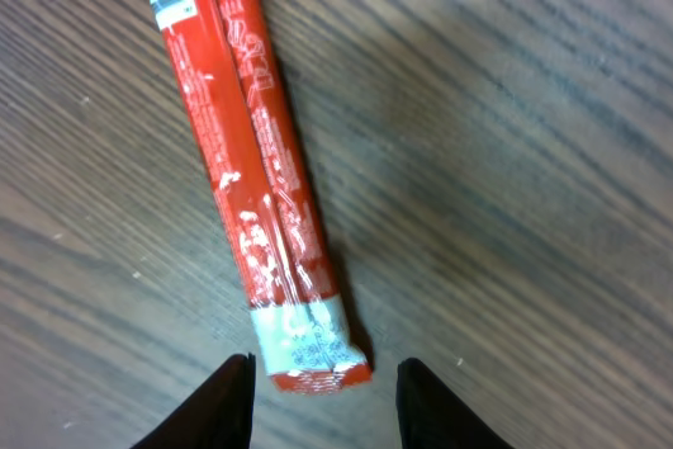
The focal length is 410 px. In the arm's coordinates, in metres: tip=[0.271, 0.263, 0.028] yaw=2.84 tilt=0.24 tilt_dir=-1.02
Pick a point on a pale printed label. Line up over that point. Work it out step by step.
Pale printed label: pixel (302, 331)
Going straight down, the gripper lands at: (345, 322)
Gap right in the image: about -0.012 m
Gap up in the image: about -0.003 m
Image right, in the arm's axes = (cos(yaw), sin(yaw)) = (cos(2.84), sin(2.84)) = (-0.955, 0.297)
Image up, in the arm's axes = (-sin(yaw), cos(yaw)) = (-0.297, -0.955)
Move = gap right * image right + gap up * image up = -0.012 * (-0.955, 0.297) + (-0.003) * (-0.297, -0.955) = (0.012, -0.001) m
Goal = tip + move = (0.271, 0.263) + (0.012, -0.001) = (0.283, 0.262) m
Distance to move = sqrt(0.012^2 + (-0.001)^2) = 0.012 m
Lined up already (within 0.02 m)? 0.012 < 0.02, so yes
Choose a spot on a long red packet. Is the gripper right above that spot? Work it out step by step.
Long red packet: pixel (218, 43)
Going straight down, the gripper lands at: (345, 322)
Gap right in the image: about -0.034 m
Gap up in the image: about 0.076 m
Image right, in the arm's axes = (cos(yaw), sin(yaw)) = (cos(2.84), sin(2.84)) = (-0.955, 0.297)
Image up, in the arm's axes = (-sin(yaw), cos(yaw)) = (-0.297, -0.955)
Move = gap right * image right + gap up * image up = -0.034 * (-0.955, 0.297) + 0.076 * (-0.297, -0.955) = (0.010, -0.083) m
Goal = tip + move = (0.271, 0.263) + (0.010, -0.083) = (0.281, 0.180) m
Distance to move = sqrt(0.010^2 + (-0.083)^2) = 0.084 m
Lined up (within 0.02 m)? 0.084 >= 0.02, so no
